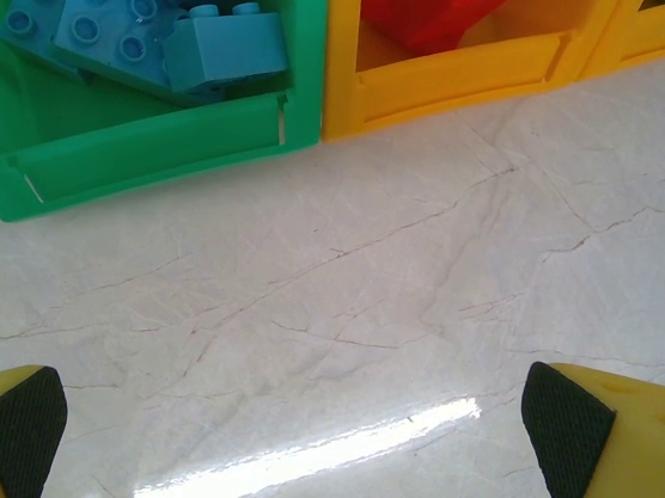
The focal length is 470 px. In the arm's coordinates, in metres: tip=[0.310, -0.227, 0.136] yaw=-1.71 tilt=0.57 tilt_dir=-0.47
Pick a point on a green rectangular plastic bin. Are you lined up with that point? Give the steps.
Green rectangular plastic bin: pixel (141, 152)
Spot straight below the gripper: (236, 314)
Offset right in the image: about -0.038 m
Offset up in the image: about 0.062 m
Image right, in the arm's axes = (cos(yaw), sin(yaw)) = (cos(-1.71), sin(-1.71)) = (-0.139, -0.990)
Image up, in the arm's axes = (-sin(yaw), cos(yaw)) = (0.990, -0.139)
Move = offset right * image right + offset up * image up = -0.038 * (-0.139, -0.990) + 0.062 * (0.990, -0.139) = (0.067, 0.029) m
New position = tip + move = (0.310, -0.227) + (0.067, 0.029) = (0.377, -0.198) m
Distance to move = sqrt(0.067^2 + 0.029^2) = 0.073 m
Lined up (within 0.02 m)? 0.073 >= 0.02, so no
